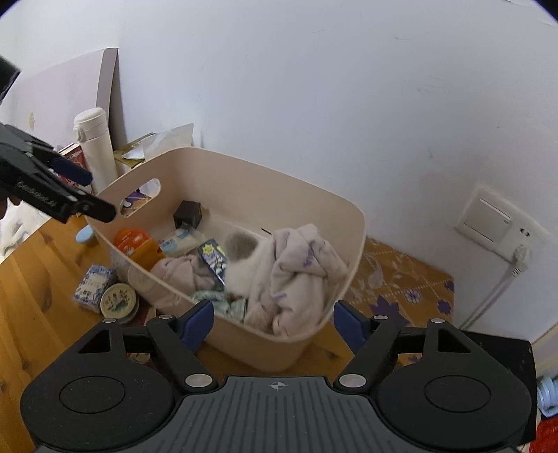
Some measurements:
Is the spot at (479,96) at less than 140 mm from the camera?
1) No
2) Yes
1
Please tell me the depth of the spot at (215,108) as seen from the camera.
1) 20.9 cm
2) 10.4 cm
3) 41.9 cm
3
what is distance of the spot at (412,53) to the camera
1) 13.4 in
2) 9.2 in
2
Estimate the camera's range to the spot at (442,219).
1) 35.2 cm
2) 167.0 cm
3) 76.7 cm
1
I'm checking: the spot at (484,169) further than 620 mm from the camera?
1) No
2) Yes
1
